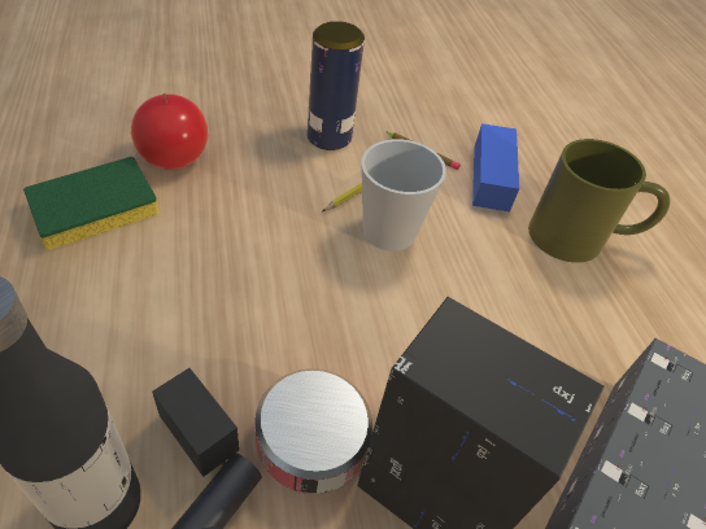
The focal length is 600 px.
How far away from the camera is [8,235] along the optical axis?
55.2cm

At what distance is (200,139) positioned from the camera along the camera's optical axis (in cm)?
60.7

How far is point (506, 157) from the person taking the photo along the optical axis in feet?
2.139

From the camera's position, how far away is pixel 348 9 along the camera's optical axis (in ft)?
2.992

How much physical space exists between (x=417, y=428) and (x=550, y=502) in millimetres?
174

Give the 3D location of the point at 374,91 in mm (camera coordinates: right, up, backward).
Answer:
(26, 226, -771)

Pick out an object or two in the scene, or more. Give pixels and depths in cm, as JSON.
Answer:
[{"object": "block", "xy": [196, 422], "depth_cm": 41.3}, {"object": "can", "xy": [313, 431], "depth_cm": 42.3}]

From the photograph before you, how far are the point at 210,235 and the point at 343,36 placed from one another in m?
0.239

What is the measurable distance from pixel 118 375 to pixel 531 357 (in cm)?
32.1

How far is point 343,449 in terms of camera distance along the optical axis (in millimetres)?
417

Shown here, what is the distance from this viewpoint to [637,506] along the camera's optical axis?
378 millimetres

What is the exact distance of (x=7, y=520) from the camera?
0.392 metres

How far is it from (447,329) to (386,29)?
0.671 meters

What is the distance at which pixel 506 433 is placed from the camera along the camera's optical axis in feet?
0.973

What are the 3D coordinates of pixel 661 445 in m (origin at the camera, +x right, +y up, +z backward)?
(0.196, -0.116, -0.406)
